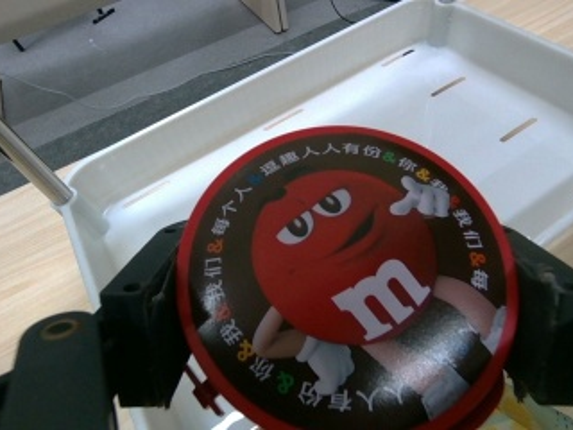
Report the depth value at the round red candy tin at (346, 283). In centimeters, please. Digits only.
Answer:
7.4
How far is the round red candy tin at (346, 283) away from pixel (536, 183) in centimeters? Digits only.
Answer:
22.2
How much distance lies between pixel (239, 294) and pixel (38, 332), point to point in centimeters? Digits only.
Answer:
3.3
What's the distance to pixel (520, 45) from the camera position in centimeters? Digits only.
Answer:
27.0
Please determine how far apart pixel (520, 45) and pixel (464, 172) are. In centimeters, please. Digits only.
Answer:
10.8
Please compute the straight-line distance between pixel (49, 88) and pixel (222, 377). In centimeters, please. Digits only.
Answer:
193.3
Report the depth value at pixel (38, 332). In centimeters, please. Digits only.
Answer:
6.5
What is the depth value of pixel (222, 377) in centimeters? Digits only.
Answer:
6.9
